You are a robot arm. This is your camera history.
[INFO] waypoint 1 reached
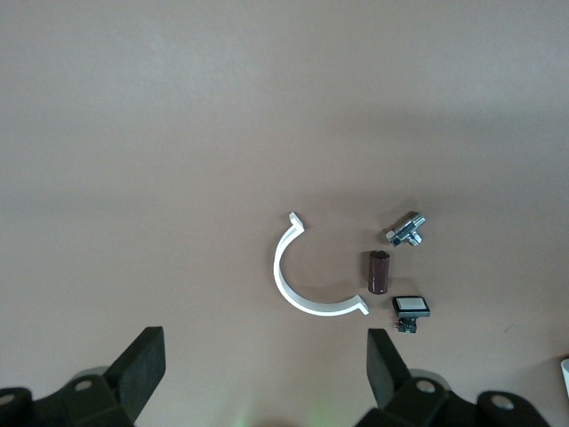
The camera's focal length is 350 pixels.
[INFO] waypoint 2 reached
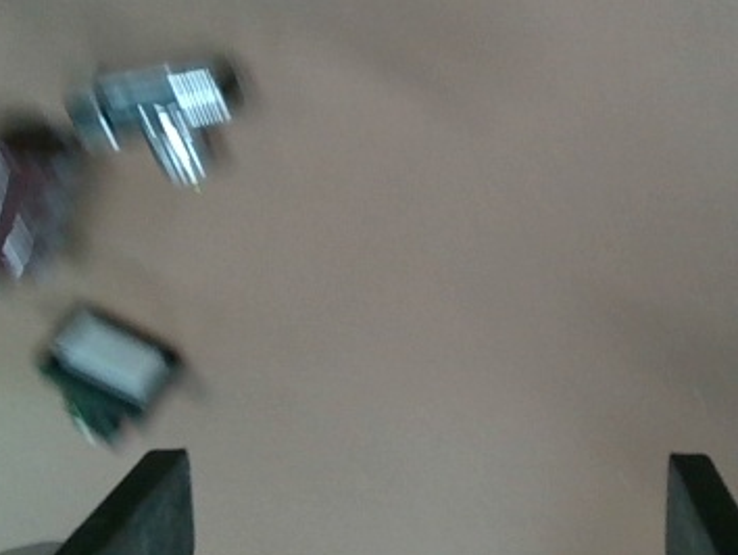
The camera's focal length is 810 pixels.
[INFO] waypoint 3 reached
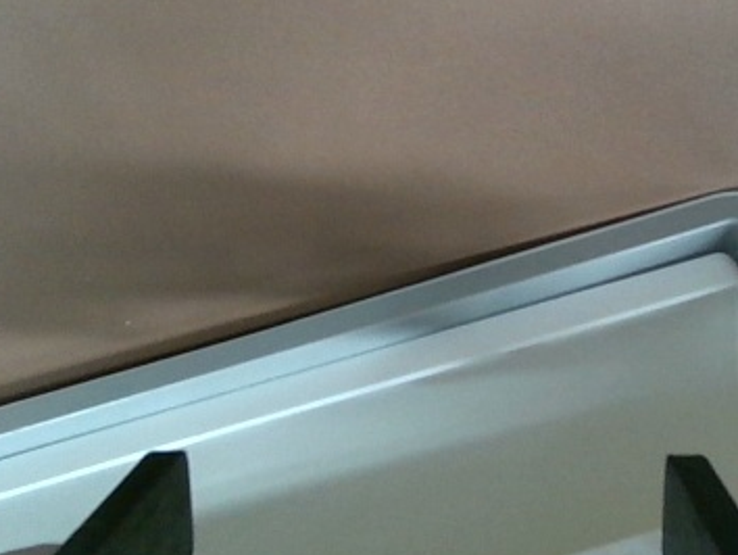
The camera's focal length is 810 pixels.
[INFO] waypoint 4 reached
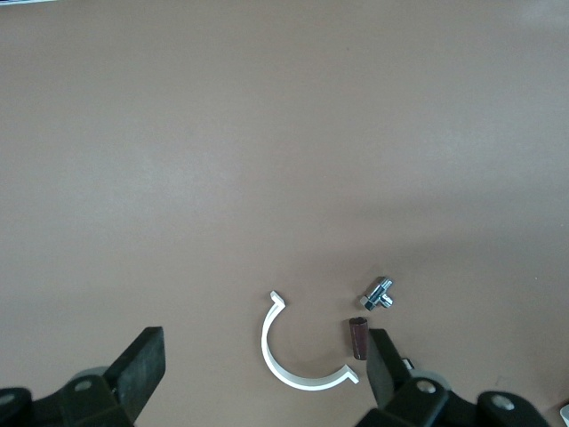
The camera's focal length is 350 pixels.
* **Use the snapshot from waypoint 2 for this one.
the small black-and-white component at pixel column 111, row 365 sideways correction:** 0.145 m left.
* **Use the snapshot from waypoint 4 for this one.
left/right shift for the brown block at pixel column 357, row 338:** 0.122 m right.
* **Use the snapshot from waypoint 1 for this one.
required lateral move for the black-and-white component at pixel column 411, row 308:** Right.
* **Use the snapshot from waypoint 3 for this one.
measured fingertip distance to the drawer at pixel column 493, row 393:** 0.042 m.
